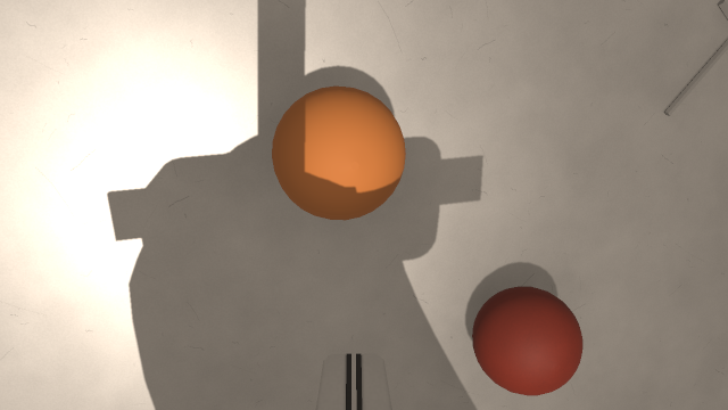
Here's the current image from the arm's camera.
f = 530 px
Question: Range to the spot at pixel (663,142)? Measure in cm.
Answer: The spot at pixel (663,142) sits about 30.4 cm away.

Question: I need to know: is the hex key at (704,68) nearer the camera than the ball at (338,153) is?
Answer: No.

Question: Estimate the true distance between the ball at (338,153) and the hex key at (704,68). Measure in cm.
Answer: Around 22.8 cm.

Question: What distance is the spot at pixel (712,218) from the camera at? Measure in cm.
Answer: About 32.7 cm from the camera.

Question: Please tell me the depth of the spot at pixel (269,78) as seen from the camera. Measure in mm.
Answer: Its depth is about 240 mm.

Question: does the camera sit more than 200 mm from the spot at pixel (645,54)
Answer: Yes.

